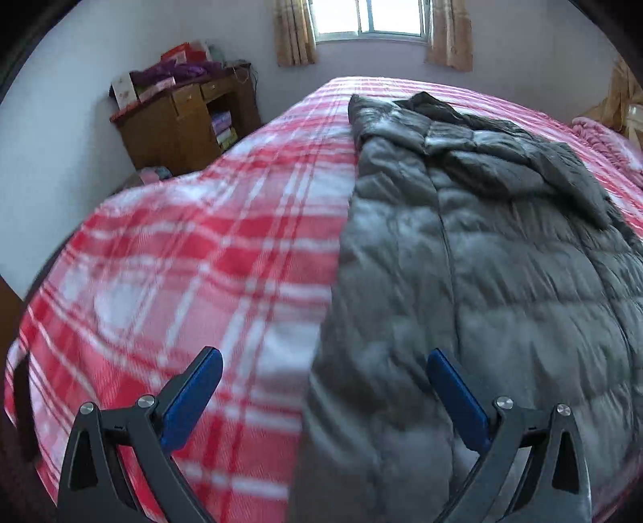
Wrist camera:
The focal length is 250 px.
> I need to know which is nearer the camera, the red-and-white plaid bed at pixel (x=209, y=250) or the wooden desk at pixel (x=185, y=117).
The red-and-white plaid bed
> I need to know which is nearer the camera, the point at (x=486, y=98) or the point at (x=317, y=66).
The point at (x=486, y=98)
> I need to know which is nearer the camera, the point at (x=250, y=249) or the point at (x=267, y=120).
The point at (x=250, y=249)
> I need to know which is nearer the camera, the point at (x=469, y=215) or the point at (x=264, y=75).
The point at (x=469, y=215)
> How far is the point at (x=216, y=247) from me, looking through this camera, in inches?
7.5 inches
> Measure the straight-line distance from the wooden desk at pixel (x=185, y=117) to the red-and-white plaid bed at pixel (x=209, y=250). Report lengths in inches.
57.0 inches
